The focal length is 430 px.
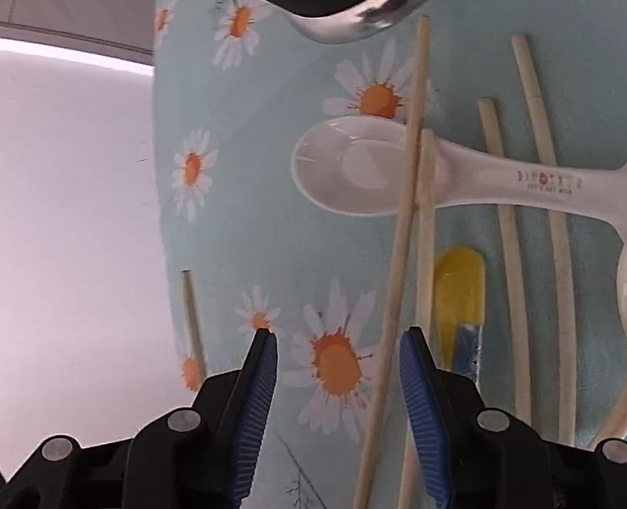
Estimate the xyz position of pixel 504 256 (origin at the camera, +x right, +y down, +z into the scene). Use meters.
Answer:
(0.057, 0.001, 0.118)

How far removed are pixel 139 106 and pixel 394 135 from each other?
164.7 cm

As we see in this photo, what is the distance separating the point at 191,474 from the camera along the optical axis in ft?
0.230

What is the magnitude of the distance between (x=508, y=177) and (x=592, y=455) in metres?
0.074

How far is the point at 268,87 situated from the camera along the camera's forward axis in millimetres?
208

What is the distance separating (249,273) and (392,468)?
11.8cm

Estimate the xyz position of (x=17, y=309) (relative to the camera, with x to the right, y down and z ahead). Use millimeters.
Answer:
(-904, 176, 1072)

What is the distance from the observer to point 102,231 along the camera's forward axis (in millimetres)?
1327

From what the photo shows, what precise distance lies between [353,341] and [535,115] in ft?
0.348

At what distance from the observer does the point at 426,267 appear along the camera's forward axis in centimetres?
12.7

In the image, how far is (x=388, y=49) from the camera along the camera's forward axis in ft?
0.498

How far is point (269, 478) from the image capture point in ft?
0.683

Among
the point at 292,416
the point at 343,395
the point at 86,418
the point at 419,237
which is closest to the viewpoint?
the point at 419,237

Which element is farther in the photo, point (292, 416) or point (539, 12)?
point (292, 416)

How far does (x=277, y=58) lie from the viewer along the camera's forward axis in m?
0.203

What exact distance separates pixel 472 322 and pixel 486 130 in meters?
0.059

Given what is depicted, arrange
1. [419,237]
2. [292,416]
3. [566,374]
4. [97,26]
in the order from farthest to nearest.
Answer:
[97,26] → [292,416] → [419,237] → [566,374]

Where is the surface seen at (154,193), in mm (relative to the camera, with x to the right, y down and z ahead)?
(-590, -222, 1497)

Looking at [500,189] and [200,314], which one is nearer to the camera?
[500,189]

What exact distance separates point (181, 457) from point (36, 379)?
4.367ft

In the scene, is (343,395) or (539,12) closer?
(539,12)

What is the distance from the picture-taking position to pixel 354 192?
0.504 feet

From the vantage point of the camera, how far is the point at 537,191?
0.099 metres
